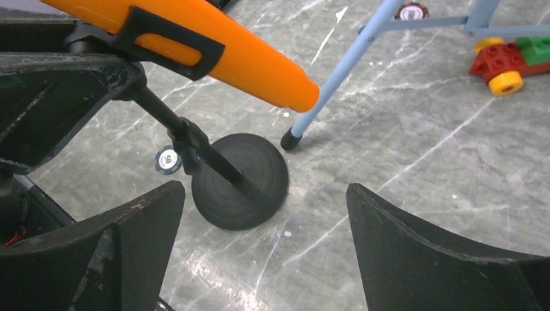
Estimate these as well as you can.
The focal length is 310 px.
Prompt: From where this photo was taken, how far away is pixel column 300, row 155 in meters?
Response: That's 0.357 metres.

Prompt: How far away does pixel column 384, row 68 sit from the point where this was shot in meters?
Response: Estimated at 0.368 metres.

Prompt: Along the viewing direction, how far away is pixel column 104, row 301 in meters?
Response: About 0.083 metres.

